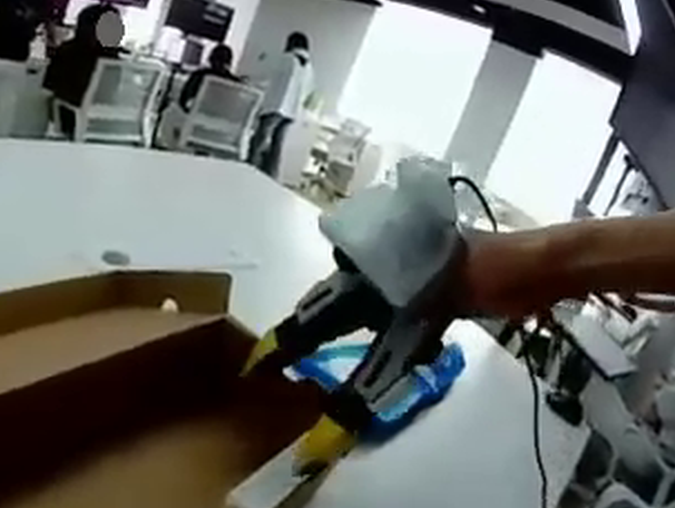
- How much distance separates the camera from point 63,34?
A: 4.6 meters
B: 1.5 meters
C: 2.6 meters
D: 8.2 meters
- C: 2.6 meters
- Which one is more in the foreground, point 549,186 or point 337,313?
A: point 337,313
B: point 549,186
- A: point 337,313
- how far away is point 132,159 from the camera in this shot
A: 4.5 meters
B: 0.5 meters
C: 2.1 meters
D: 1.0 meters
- D: 1.0 meters
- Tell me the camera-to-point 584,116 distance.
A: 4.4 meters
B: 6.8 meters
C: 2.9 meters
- A: 4.4 meters
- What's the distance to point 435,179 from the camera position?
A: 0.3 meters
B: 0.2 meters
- A: 0.3 meters
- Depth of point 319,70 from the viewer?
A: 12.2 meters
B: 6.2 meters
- B: 6.2 meters
